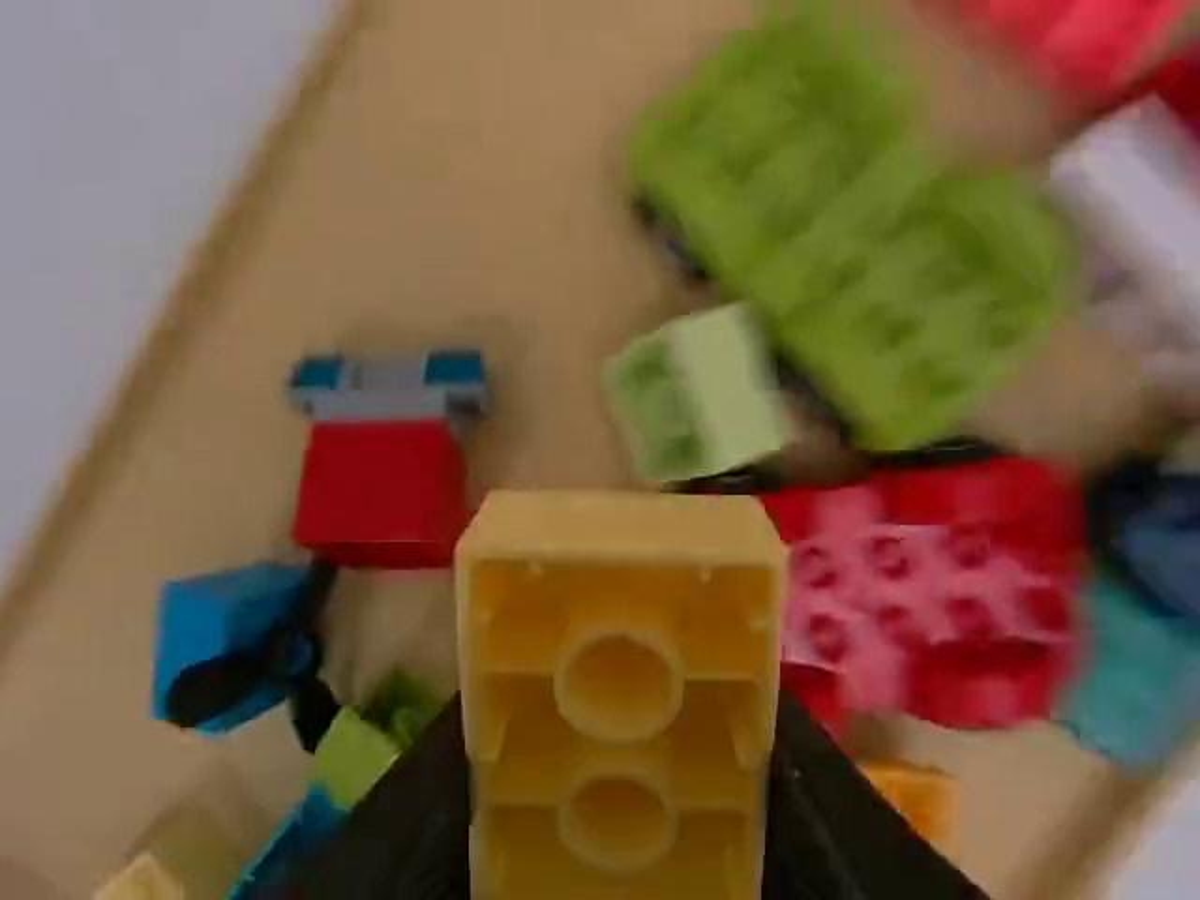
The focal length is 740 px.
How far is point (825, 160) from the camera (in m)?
0.15
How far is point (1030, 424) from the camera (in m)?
0.17
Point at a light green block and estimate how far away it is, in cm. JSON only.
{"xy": [694, 392], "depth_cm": 14.4}
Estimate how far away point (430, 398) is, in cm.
15.7
